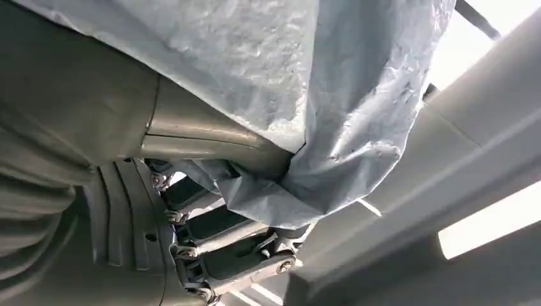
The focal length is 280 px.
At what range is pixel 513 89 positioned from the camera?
1.88 metres

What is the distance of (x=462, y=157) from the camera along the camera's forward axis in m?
1.83

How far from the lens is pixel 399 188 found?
1866 mm

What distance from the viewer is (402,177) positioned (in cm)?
186.3
